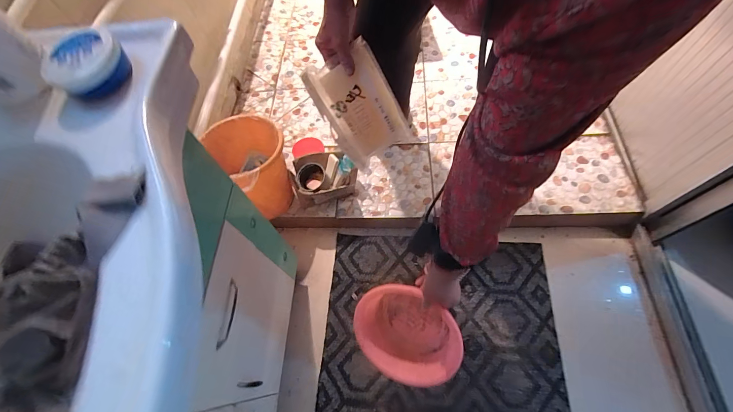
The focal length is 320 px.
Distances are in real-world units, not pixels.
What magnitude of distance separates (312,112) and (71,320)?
106.0 cm

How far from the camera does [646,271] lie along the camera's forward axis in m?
0.951

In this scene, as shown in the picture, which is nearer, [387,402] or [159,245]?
[159,245]

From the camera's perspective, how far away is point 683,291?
2.947 ft

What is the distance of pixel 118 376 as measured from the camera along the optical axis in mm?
203

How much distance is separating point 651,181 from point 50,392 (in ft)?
4.343

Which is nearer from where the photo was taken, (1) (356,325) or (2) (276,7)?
(1) (356,325)

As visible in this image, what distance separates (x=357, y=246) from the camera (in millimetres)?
1036

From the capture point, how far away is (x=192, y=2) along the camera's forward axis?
3.436 ft

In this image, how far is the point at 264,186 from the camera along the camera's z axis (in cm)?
84.6

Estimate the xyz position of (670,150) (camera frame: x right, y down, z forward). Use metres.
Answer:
(0.825, -0.152, 0.873)

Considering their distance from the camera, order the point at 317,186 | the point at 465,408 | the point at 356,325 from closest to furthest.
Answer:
the point at 356,325 < the point at 465,408 < the point at 317,186

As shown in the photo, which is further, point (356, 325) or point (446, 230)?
point (356, 325)

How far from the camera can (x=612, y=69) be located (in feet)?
0.670

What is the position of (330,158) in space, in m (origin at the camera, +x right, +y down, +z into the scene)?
(-0.113, -0.149, 1.004)

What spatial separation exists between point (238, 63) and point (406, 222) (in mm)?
964

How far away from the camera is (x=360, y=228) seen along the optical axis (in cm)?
106.0

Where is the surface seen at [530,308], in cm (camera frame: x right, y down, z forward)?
(47.1, 29.5, 92.6)

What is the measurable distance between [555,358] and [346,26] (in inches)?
37.91

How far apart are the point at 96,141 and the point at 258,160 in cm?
67.8

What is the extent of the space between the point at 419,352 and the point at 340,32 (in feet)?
2.382

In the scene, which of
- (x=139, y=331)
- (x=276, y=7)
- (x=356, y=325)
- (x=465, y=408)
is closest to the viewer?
(x=139, y=331)

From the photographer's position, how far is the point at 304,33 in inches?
58.35
